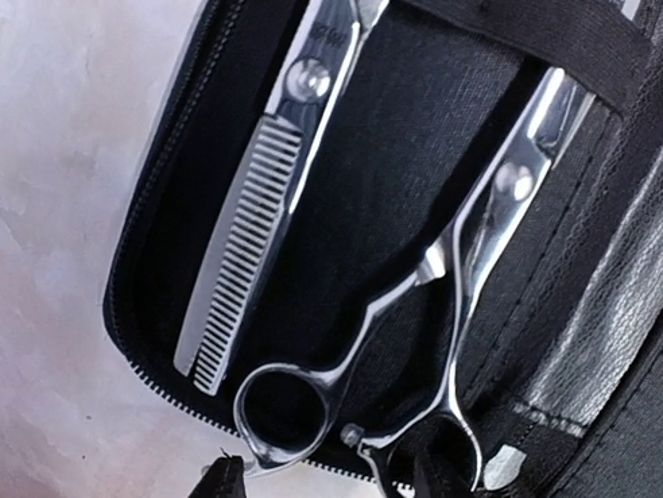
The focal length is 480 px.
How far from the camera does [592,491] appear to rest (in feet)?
0.324

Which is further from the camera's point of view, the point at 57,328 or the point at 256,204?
the point at 57,328

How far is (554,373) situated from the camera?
96 millimetres

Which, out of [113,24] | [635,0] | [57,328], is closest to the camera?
[635,0]

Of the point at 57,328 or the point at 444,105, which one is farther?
the point at 57,328

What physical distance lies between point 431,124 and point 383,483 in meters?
0.082

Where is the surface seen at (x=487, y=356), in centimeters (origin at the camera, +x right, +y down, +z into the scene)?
(3.5, 2.4, 10.0)

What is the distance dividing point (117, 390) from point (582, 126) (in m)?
0.136

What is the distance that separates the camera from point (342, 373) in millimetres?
103

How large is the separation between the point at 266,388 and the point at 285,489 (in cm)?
4.1

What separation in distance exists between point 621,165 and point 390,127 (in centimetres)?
5.0

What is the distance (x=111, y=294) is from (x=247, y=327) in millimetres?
33

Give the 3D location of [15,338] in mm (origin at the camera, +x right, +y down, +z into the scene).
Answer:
(-100, 29, 126)

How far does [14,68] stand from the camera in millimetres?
106

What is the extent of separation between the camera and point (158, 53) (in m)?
0.101

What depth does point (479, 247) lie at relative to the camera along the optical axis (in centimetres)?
9.3

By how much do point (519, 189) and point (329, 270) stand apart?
0.138 ft

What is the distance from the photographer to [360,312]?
0.100 m

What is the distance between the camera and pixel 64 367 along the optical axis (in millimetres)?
126

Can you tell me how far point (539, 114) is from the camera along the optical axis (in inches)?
3.32

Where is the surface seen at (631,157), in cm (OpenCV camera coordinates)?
(6.3, -1.9, 8.5)

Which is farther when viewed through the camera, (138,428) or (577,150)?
(138,428)

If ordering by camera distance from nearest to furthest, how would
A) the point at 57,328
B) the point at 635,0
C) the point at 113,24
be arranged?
the point at 635,0, the point at 113,24, the point at 57,328
